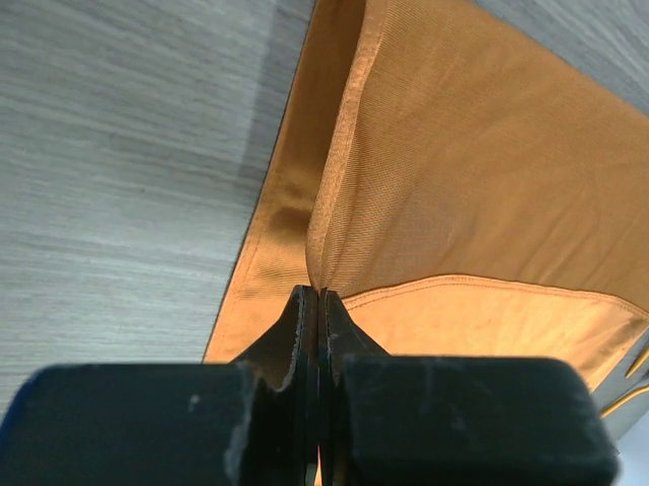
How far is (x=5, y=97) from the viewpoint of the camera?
0.121 meters

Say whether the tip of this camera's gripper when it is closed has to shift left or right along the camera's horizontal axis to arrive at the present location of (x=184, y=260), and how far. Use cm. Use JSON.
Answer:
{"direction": "left", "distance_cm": 5.9}

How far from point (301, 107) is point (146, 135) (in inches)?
2.34

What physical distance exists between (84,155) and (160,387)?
13.4 centimetres

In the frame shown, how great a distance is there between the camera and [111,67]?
0.418ft

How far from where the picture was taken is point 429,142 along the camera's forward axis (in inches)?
7.63

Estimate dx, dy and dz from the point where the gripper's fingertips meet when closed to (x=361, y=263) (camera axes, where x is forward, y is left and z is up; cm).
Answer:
(6.5, -2.3, 0.8)

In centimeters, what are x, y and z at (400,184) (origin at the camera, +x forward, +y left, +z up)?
(19.9, -3.7, 3.0)

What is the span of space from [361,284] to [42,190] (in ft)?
0.498

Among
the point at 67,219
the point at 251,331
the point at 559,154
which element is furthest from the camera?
the point at 559,154

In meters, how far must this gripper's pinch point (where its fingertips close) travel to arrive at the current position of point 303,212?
0.049

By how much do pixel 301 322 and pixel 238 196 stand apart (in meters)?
0.083

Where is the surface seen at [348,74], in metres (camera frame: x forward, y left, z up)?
(0.160, -0.009, 0.069)

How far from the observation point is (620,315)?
39.6cm

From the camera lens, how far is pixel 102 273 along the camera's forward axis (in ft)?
0.532

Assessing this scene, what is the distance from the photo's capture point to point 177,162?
5.96 inches

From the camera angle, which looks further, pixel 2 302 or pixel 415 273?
pixel 415 273

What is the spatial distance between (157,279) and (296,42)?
11.3 centimetres

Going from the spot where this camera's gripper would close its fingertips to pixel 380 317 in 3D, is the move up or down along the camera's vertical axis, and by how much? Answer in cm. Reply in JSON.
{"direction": "down", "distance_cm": 2.7}

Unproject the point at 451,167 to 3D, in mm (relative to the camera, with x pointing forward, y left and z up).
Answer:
(208, -66, 41)

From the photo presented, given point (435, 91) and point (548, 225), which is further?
point (548, 225)

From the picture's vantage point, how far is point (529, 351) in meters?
0.359

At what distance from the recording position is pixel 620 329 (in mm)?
416

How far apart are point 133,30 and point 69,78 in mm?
25

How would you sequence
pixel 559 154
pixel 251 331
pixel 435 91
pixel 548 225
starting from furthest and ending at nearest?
pixel 548 225, pixel 559 154, pixel 251 331, pixel 435 91

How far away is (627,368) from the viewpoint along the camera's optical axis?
19.31 inches
